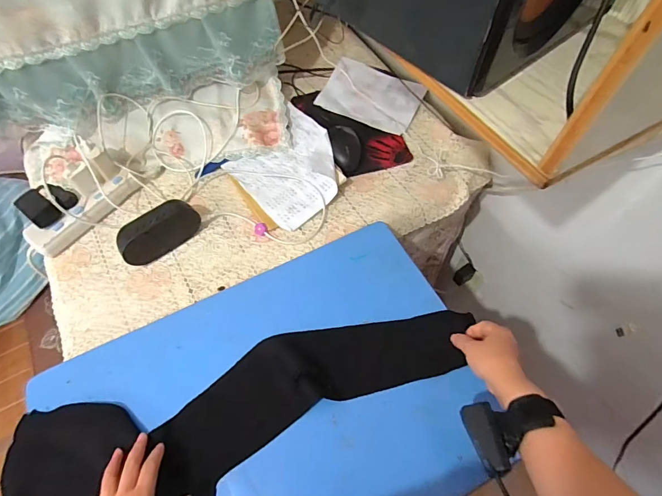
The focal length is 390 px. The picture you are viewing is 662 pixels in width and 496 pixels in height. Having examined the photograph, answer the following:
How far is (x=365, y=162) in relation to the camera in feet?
2.607

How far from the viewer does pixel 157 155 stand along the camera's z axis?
765 mm

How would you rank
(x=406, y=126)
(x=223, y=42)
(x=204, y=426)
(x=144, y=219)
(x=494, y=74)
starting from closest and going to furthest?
(x=494, y=74) < (x=204, y=426) < (x=144, y=219) < (x=223, y=42) < (x=406, y=126)

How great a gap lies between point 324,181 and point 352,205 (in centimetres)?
7.2

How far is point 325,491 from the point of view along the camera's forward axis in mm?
492

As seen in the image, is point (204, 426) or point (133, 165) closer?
point (204, 426)

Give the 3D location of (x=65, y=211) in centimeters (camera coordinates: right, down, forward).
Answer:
(-46.1, -6.4, 66.3)

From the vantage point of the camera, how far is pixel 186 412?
516mm

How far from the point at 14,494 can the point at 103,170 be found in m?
0.498

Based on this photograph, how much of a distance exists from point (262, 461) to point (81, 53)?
2.370 ft

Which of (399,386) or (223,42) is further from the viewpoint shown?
(223,42)

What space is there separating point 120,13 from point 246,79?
23.7cm

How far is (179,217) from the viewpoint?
2.129ft

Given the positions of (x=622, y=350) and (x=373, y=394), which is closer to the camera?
(x=373, y=394)

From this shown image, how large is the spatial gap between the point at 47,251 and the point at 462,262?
0.931 m

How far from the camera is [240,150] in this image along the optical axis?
2.549 ft

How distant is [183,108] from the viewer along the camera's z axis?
2.614 ft

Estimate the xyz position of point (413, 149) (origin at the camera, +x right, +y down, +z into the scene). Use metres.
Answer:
(0.169, -0.203, 0.809)

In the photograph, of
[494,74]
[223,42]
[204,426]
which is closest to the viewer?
[494,74]

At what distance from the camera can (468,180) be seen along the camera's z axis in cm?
75.0

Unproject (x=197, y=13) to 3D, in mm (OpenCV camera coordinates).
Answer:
(-235, -412, 676)

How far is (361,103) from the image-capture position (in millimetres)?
859

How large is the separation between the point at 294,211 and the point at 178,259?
0.221 metres
